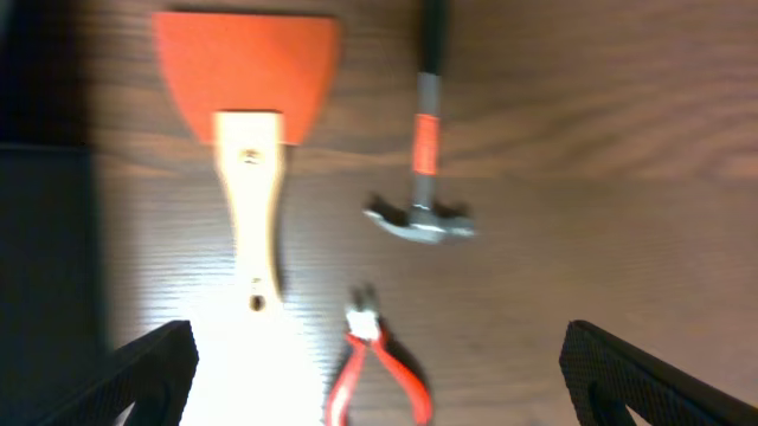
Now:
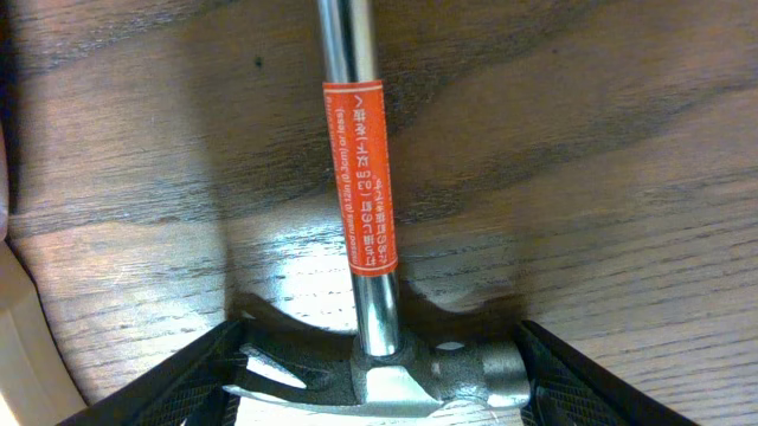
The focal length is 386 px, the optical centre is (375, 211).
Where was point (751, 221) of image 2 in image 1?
[532, 188]
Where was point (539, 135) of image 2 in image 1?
[468, 145]
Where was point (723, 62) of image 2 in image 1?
[518, 134]
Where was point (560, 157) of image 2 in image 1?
[474, 154]
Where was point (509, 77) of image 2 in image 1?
[461, 126]
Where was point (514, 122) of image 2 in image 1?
[461, 139]
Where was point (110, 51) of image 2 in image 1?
[348, 94]
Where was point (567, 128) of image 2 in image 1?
[476, 144]
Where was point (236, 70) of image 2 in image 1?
[383, 107]
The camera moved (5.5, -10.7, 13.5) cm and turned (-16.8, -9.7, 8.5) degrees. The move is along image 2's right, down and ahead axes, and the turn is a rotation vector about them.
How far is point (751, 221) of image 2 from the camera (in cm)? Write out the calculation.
In image 1: (532, 188)
Lens distortion: small
Corrected for the turn = (532, 188) rotated by (16.8, 9.7, -8.5) degrees = (616, 28)
Parallax in y = 28 - 221 = -193 px
Pixels from centre = 28 - 211 = -183 px
Depth = (focal length * move down - pixels from centre * move ahead) / parallax = (386 * (-10.7) - (-183) * 13.5) / (-193) = (-4130.2 - (-2470.5)) / (-193) = -1659.7 / (-193) = 8.6 cm
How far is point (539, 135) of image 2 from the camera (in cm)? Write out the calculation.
In image 1: (468, 145)
Lens distortion: small
Corrected for the turn = (468, 145) rotated by (16.8, 9.7, -8.5) degrees = (534, -11)
Parallax in y = -11 - 135 = -146 px
Pixels from centre = -11 - 211 = -222 px
Depth = (focal length * move down - pixels from centre * move ahead) / parallax = (386 * (-10.7) - (-222) * 13.5) / (-146) = (-4130.2 - (-2997)) / (-146) = -1133.2 / (-146) = 7.8 cm
